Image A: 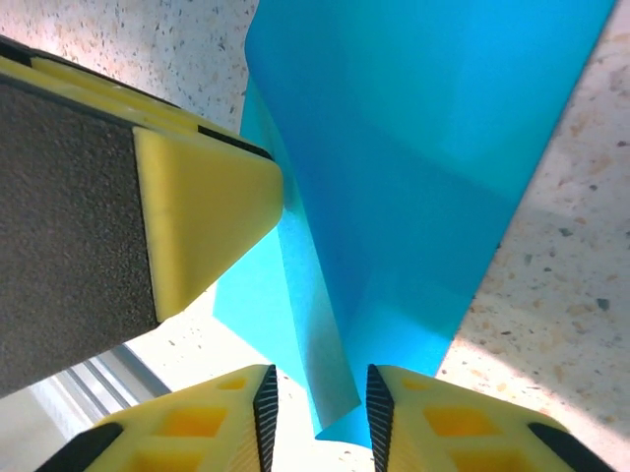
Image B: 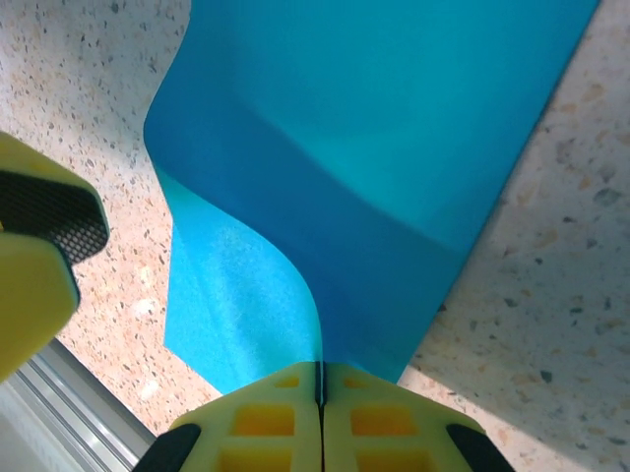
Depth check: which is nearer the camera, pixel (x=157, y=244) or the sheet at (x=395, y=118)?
the sheet at (x=395, y=118)
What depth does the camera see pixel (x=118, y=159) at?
14.7cm
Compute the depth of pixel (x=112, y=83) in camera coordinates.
13.6cm
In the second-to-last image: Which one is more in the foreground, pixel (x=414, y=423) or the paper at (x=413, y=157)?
pixel (x=414, y=423)
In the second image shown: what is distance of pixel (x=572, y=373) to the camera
8.0cm
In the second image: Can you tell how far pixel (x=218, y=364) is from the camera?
14.7cm
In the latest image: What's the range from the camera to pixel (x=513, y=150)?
7.4cm
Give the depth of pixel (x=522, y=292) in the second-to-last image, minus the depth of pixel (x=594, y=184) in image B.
2.7cm
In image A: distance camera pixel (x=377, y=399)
8.1cm
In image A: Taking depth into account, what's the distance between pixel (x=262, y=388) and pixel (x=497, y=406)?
4.3cm
